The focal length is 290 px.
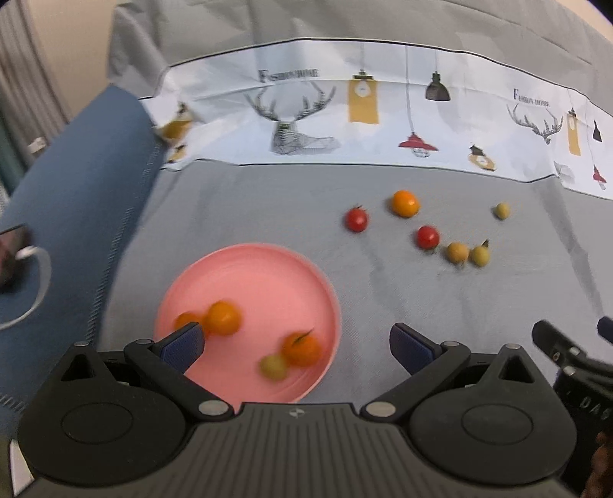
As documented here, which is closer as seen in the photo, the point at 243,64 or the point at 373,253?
the point at 373,253

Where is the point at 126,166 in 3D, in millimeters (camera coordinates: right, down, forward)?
(-276, -145, 377)

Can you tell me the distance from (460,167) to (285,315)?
411mm

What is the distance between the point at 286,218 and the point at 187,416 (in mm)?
355

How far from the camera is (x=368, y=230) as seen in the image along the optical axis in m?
0.381

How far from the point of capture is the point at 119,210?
0.359 meters

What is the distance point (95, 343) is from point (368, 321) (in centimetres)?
32.9

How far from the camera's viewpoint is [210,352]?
0.288 m

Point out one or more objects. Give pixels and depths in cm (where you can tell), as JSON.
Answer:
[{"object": "pink plate", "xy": [268, 268], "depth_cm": 33.8}, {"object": "blue cushion", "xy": [77, 184], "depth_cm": 28.3}, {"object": "printed white band", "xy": [364, 111]}]

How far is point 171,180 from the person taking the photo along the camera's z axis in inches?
17.82

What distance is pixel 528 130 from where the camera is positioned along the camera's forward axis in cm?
45.2

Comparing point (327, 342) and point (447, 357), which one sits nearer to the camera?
point (447, 357)

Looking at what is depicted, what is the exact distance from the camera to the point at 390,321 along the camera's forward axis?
0.305 meters

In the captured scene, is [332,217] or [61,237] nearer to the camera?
[61,237]

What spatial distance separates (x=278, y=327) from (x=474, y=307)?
240 mm

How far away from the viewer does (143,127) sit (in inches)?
16.56

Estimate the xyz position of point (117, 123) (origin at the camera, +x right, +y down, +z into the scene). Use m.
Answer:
(-0.307, -0.225, 0.370)

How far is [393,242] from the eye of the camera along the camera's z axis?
1.208 ft
